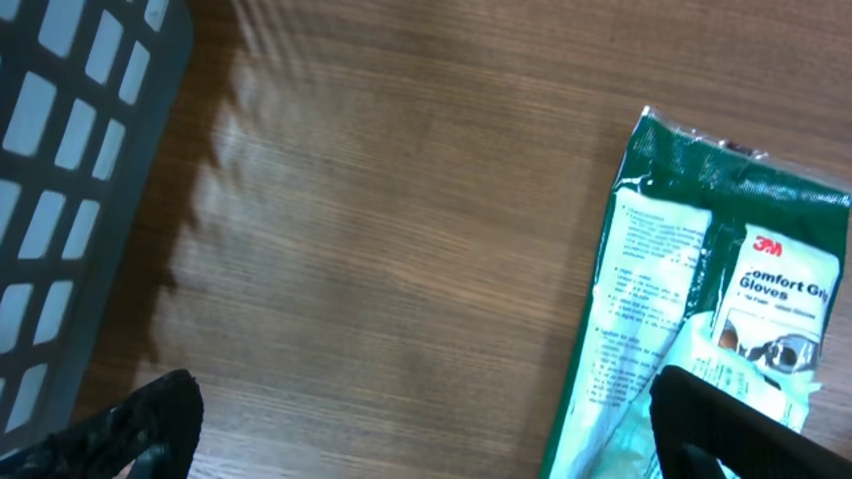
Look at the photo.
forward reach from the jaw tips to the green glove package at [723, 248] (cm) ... 14
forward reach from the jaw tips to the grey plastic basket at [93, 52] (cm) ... 11
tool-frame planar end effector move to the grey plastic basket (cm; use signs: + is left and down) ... +13, -6
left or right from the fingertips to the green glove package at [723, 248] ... right
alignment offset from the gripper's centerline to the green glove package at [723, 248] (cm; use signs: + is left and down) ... -16, +3
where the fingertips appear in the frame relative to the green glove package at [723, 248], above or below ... below
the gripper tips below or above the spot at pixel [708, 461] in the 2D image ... above
